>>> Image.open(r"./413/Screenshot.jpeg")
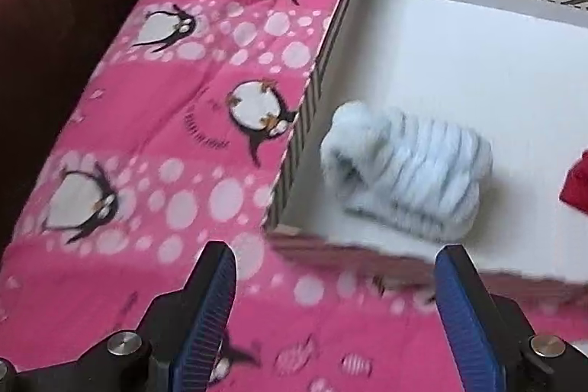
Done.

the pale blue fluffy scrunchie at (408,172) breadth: 3 inches.
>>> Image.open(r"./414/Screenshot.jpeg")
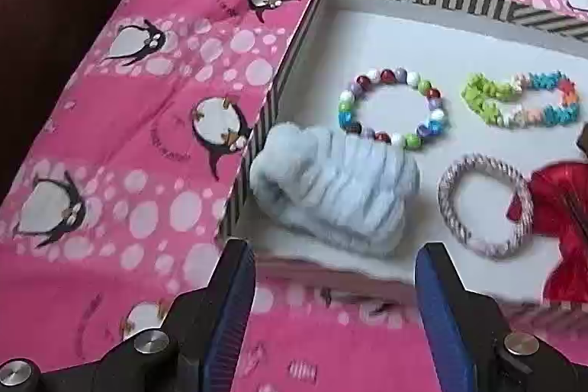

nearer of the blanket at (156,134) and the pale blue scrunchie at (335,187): The pale blue scrunchie.
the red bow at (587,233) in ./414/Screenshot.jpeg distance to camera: 9 inches.
